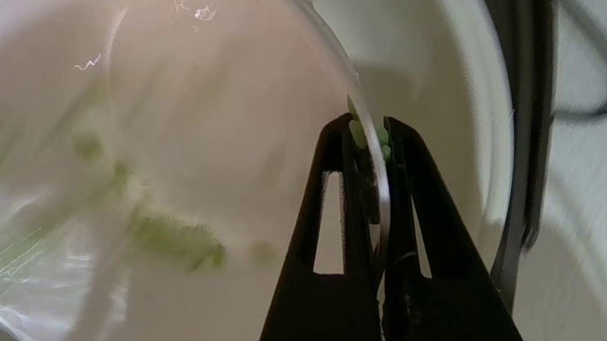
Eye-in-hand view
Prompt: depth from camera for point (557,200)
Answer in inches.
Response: About 12.8 in

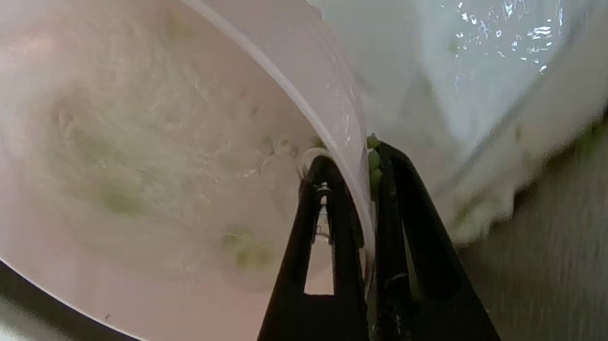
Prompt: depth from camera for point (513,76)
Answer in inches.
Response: About 11.7 in

